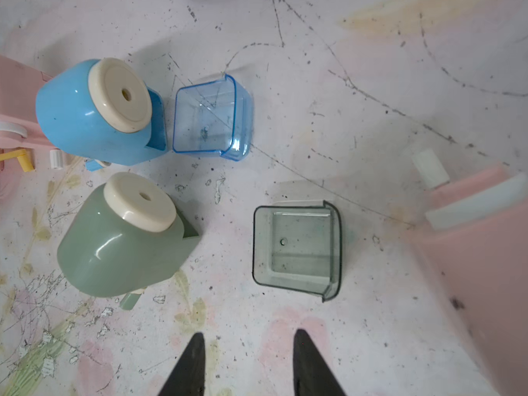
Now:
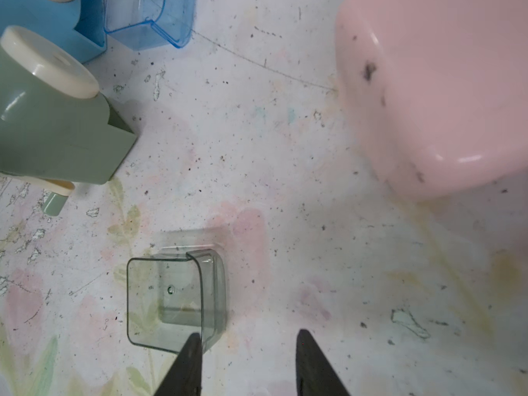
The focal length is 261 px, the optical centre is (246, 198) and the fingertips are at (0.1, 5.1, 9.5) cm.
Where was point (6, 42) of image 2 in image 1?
[107, 196]
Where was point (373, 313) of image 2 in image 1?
out of view
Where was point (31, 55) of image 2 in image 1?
[124, 205]
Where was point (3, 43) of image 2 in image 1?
[106, 196]
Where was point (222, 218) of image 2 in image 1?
[286, 322]
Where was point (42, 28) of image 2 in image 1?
[118, 149]
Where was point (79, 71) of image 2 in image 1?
[160, 204]
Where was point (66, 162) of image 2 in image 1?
[145, 276]
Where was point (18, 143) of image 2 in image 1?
[107, 273]
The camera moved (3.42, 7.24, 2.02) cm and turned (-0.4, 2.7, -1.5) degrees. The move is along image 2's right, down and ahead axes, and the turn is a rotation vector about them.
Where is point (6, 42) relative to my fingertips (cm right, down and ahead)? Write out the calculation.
In image 1: (107, 196)
Lens distortion: small
With the camera's turn undone = (107, 196) rotated by (0.4, -2.7, 1.5) degrees = (91, 190)
Shift in y = 190 - 42 = 148 px
Pixels from centre = 190 - 198 = -8 px
Depth = (focal length · move down - pixels from centre · move ahead) / shift = (261 · 7.24 - (-8) · 2.02) / 148 = (1889.64 - (-16.16)) / 148 = 1905.8 / 148 = 12.9 cm
Right of the camera ≈ -11.9 cm
Down from the camera ≈ -7.2 cm
Offset = (right, down, depth) - fingertips = (-11.9, -7.2, 12.9) - (0.1, 5.1, 9.5) = (-12.0, -12.3, 3.4) cm
Between the fingers? no
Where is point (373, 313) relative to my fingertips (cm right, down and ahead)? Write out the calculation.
In image 1: out of view, so can't triangulate
Depth ≈ 13.9 cm
Right of the camera ≈ 6.8 cm
Down from the camera ≈ 5.7 cm
Offset = (right, down, depth) - fingertips = (6.8, 5.7, 13.9) - (0.1, 5.1, 9.5) = (6.7, 0.6, 4.4) cm
Between the fingers? no
